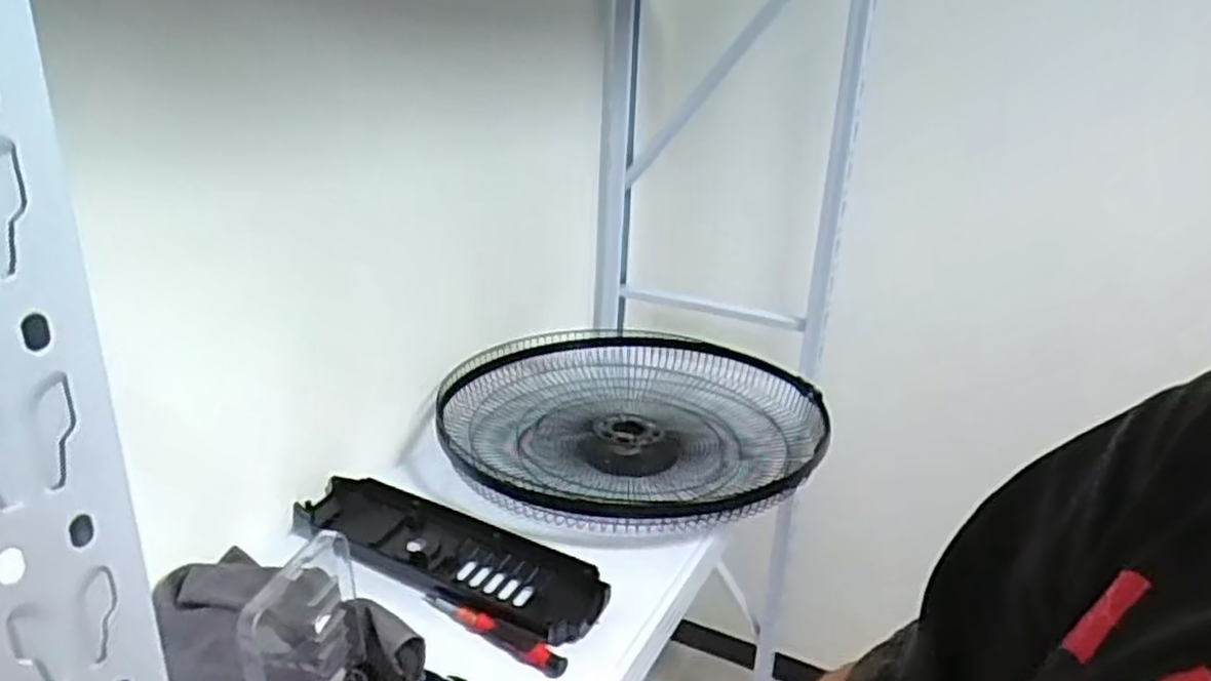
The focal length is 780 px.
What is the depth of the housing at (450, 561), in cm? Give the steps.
Endpoints: (294, 503), (595, 622)
True size ≈ 33.1 cm
Size in the image = √((595 - 294)² + (622 - 503)²) = 324 px
Distance = focal length · true size / size in the image = 780 · 33.1 / 324 = 79.7 cm
